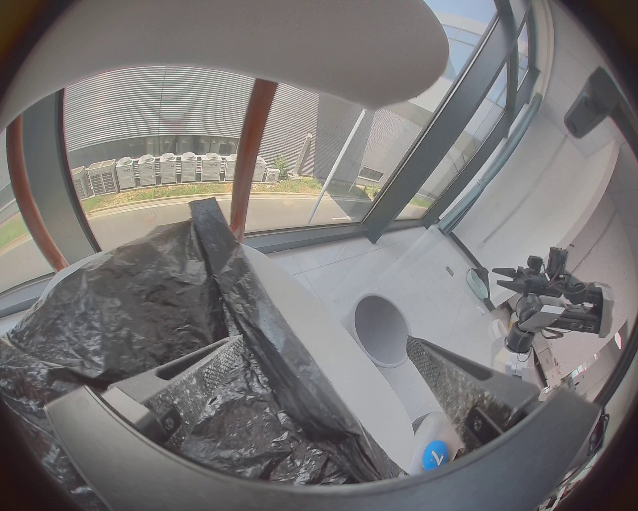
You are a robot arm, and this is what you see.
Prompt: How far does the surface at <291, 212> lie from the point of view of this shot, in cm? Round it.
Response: The camera is 74 cm from the surface at <291, 212>.

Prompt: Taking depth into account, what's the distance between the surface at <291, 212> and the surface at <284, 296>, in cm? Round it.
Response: approx 61 cm

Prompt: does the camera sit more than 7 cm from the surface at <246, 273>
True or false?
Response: True.

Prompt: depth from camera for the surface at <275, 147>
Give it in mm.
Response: Roughly 473 mm.

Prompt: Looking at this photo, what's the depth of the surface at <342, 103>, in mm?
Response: It's roughly 448 mm from the lens.

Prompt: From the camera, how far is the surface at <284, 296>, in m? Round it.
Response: It's roughly 0.19 m from the lens.

